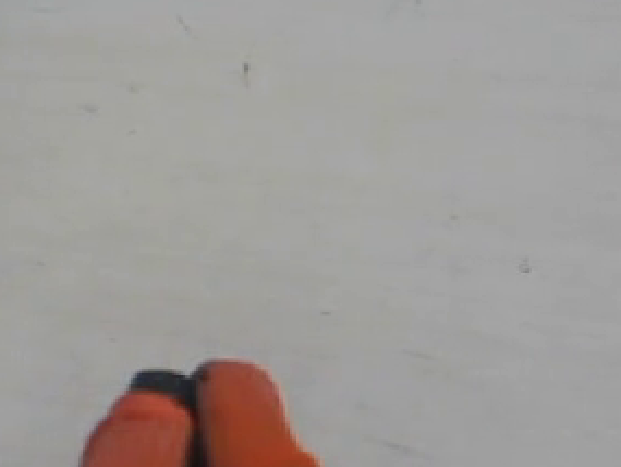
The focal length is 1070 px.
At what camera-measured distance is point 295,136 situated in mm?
473

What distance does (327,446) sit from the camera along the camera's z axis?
34.1cm

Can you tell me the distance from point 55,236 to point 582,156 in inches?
8.86

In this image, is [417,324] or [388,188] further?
[388,188]

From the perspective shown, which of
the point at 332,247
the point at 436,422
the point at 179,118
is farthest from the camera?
the point at 179,118

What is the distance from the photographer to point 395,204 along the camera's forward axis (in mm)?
439

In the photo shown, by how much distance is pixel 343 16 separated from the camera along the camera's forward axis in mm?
560

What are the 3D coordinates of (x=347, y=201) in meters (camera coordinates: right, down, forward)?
(0.015, -0.013, 0.437)

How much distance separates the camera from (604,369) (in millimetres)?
375

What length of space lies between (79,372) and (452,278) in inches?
5.55

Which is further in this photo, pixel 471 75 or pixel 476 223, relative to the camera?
pixel 471 75

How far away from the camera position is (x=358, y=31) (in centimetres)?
54.8

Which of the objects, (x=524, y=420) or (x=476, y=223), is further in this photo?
(x=476, y=223)

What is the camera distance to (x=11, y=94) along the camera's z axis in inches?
19.22

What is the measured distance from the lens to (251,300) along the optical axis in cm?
39.0

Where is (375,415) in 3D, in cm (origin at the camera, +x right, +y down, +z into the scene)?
(2.0, 5.8, 35.2)

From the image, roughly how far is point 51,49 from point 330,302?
0.221 meters

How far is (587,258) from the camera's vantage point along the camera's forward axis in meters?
0.419

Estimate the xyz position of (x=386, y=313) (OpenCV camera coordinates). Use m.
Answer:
(0.027, 0.028, 0.389)

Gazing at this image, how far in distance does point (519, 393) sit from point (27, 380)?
161 millimetres

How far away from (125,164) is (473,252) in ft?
0.484

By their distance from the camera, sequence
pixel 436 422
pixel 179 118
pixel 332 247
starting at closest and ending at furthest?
pixel 436 422
pixel 332 247
pixel 179 118

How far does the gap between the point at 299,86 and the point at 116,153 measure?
0.099 metres
